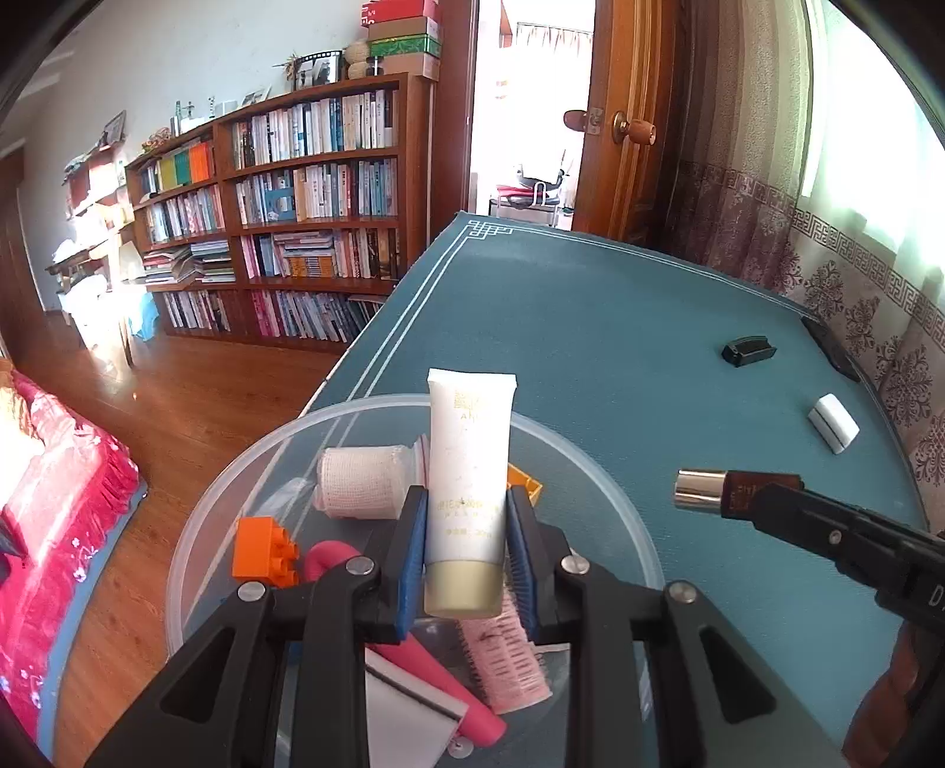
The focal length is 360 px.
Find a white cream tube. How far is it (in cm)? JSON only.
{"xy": [470, 467], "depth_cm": 11.5}
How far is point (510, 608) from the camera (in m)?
0.13
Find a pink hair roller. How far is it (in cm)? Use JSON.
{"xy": [508, 662], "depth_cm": 11.3}
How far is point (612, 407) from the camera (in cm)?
25.6
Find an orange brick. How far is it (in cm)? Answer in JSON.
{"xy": [263, 553], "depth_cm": 13.0}
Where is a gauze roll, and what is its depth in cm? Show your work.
Location: (361, 482)
Edges: (369, 446), (369, 519)
Size in pixels = 519 - 446 = 73 px
True size ≈ 3.5 cm
Depth = focal length * true size / size in pixels = 360 * 3.5 / 73 = 17.3 cm
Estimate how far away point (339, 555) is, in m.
0.14
